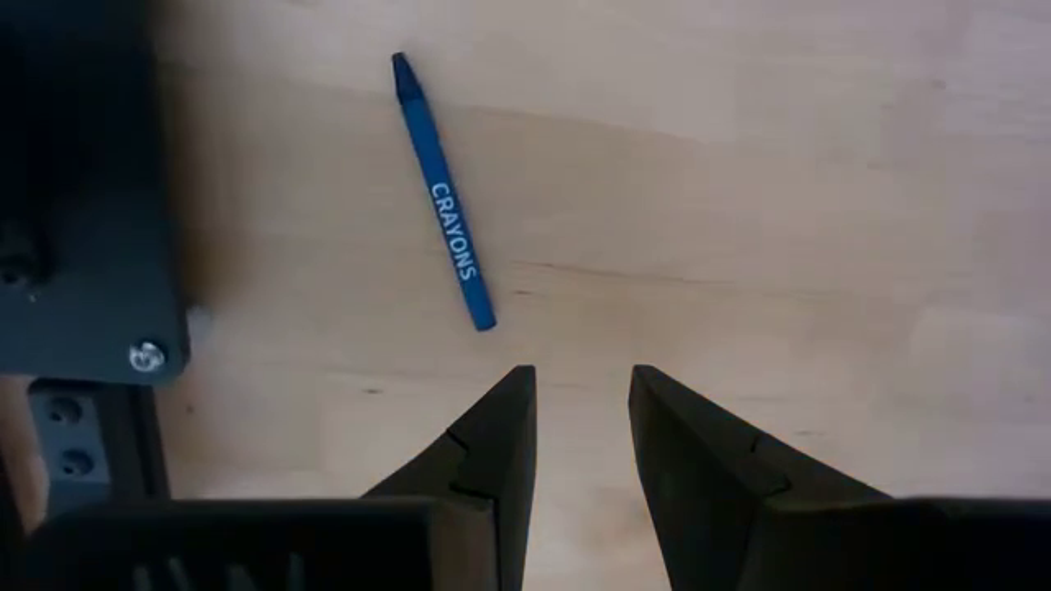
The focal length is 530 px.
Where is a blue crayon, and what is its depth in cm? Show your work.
Location: (444, 194)
Edge pixels: (397, 53), (488, 328)
Span in the image = sqrt((488 - 397)**2 + (328 - 53)**2) = 290 px
Actual span ~ 8.8 cm
Depth = focal length * actual span / span in the image = 530 * 8.8 / 290 = 16.1 cm
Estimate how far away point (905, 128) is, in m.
0.167
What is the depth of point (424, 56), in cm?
15.0
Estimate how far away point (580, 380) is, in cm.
19.8
